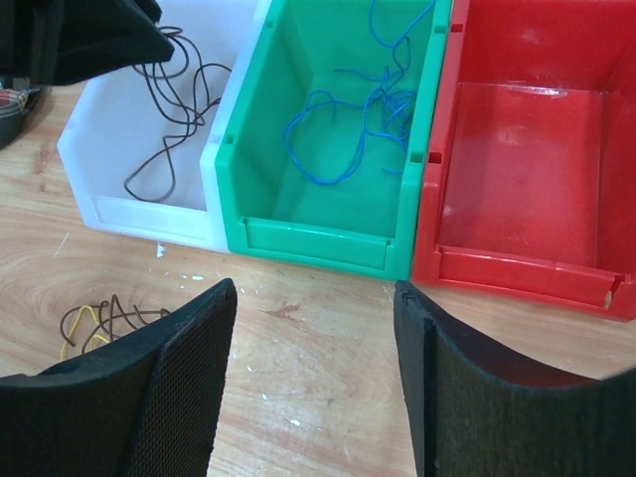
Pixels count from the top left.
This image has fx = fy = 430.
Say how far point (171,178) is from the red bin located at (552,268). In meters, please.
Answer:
0.29 meters
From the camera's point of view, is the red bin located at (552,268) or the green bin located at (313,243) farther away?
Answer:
The green bin
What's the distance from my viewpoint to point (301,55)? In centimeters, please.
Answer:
32 centimeters
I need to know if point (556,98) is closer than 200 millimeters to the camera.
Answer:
No
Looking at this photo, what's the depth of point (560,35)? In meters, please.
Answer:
0.26 meters
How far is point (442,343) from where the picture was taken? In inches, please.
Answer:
3 inches
